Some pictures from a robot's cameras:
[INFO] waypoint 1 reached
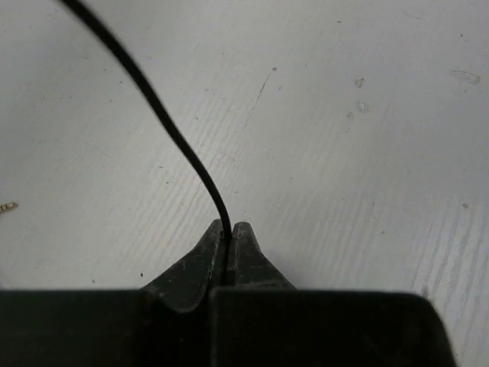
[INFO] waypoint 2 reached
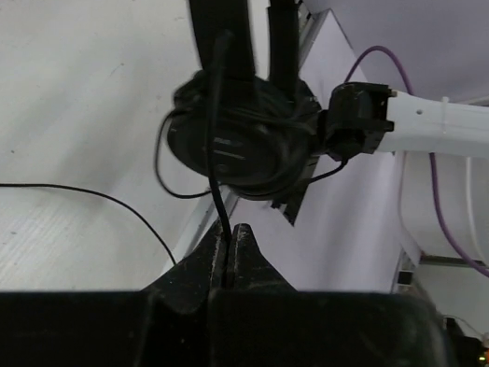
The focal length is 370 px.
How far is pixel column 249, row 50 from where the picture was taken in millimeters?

165

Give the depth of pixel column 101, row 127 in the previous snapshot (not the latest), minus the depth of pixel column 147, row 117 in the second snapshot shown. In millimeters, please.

-150

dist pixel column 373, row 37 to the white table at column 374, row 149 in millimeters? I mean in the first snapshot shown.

67

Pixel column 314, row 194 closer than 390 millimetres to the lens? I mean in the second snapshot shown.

nope

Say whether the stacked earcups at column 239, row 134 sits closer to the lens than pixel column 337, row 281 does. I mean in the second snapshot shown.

yep

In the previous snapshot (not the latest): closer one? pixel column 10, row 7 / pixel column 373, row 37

pixel column 373, row 37

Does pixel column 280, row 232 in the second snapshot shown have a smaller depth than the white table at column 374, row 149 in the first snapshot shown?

nope

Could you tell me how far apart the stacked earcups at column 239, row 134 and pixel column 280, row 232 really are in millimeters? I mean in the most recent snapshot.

347

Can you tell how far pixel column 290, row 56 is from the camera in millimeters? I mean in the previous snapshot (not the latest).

210

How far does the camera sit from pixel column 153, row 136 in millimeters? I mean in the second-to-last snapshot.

214

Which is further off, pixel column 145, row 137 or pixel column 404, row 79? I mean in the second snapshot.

pixel column 404, row 79

